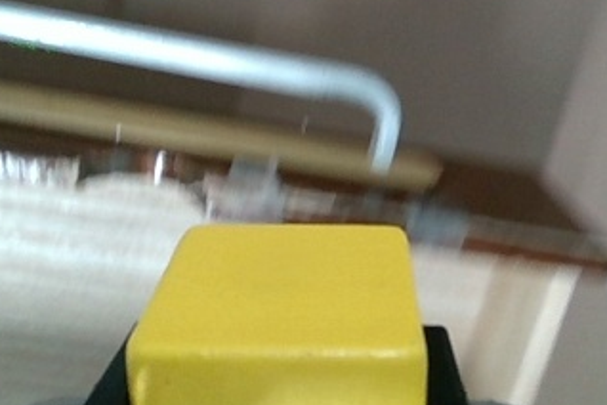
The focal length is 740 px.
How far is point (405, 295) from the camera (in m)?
0.139
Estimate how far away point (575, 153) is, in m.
0.451
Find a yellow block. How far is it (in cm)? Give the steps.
Location: (275, 352)
Edges: (130, 388), (424, 388)
Size in the image = 424 - 130 = 294 px
True size ≈ 4.9 cm
Distance from the camera = focal length * true size / size in the image = 740 * 4.9 / 294 = 12.3 cm
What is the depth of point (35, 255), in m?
0.338
